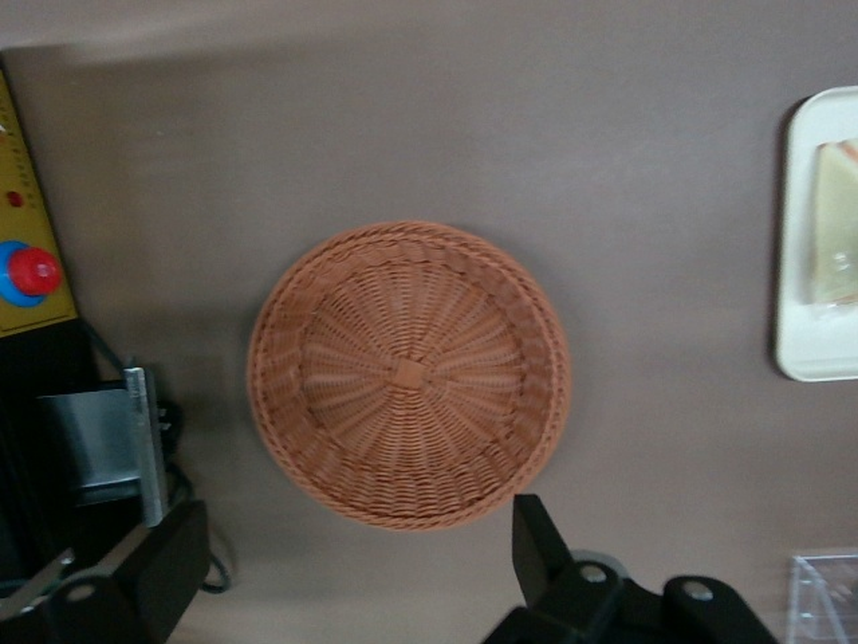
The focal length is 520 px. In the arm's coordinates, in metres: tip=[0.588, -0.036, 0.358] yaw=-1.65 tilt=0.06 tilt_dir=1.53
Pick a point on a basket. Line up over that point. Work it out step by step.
Basket: at (409, 369)
Where the gripper would land: (441, 322)
Offset right in the image ≈ -0.031 m
Offset up in the image ≈ -0.047 m
Image right, in the arm's axes = (cos(yaw), sin(yaw)) = (cos(-1.65), sin(-1.65)) = (-0.079, -0.997)
Image up, in the arm's axes = (-sin(yaw), cos(yaw)) = (0.997, -0.079)
Move = offset right × image right + offset up × image up = -0.031 × (-0.079, -0.997) + (-0.047) × (0.997, -0.079) = (-0.044, 0.035) m
New position = tip + move = (0.588, -0.036) + (-0.044, 0.035) = (0.544, -0.001) m
Distance to move = √((-0.044)² + 0.035²) = 0.056 m
Lined up to begin with (within 0.02 m)? 0.056 ≥ 0.02, so no
